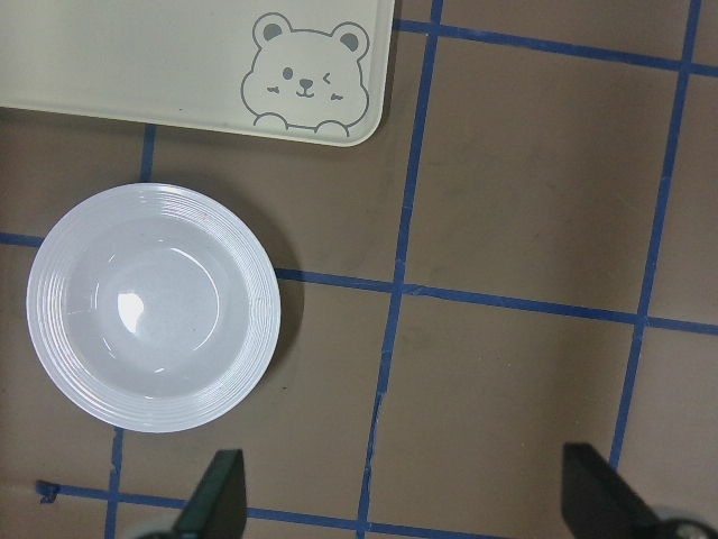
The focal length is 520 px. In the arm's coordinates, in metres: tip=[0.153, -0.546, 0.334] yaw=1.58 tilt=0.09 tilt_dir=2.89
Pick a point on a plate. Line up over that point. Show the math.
Plate: at (153, 291)
Spot straight below the gripper: (367, 320)
Offset right in the picture ~ -0.199 m
Offset up in the picture ~ 0.033 m
Picture right, in the arm's axes = (cos(yaw), sin(yaw)) = (cos(1.58), sin(1.58)) = (-0.009, 1.000)
Picture up, in the arm's axes = (-sin(yaw), cos(yaw)) = (-1.000, -0.009)
Move = offset right * picture right + offset up * picture up = -0.199 * (-0.009, 1.000) + 0.033 * (-1.000, -0.009) = (-0.031, -0.199) m
New position = tip + move = (0.153, -0.546) + (-0.031, -0.199) = (0.122, -0.745) m
Length of the move = sqrt((-0.031)**2 + (-0.199)**2) = 0.201 m
Already lined up (within 0.02 m)? 0.201 >= 0.02, so no
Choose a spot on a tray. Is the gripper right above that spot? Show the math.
Tray: at (293, 70)
Spot straight below the gripper: (367, 320)
Offset right in the picture ~ -0.063 m
Offset up in the picture ~ 0.231 m
Picture right, in the arm's axes = (cos(yaw), sin(yaw)) = (cos(1.58), sin(1.58)) = (-0.009, 1.000)
Picture up, in the arm's axes = (-sin(yaw), cos(yaw)) = (-1.000, -0.009)
Move = offset right * picture right + offset up * picture up = -0.063 * (-0.009, 1.000) + 0.231 * (-1.000, -0.009) = (-0.230, -0.065) m
New position = tip + move = (0.153, -0.546) + (-0.230, -0.065) = (-0.077, -0.611) m
Length of the move = sqrt((-0.230)**2 + (-0.065)**2) = 0.239 m
Lined up (within 0.02 m)? 0.239 >= 0.02, so no
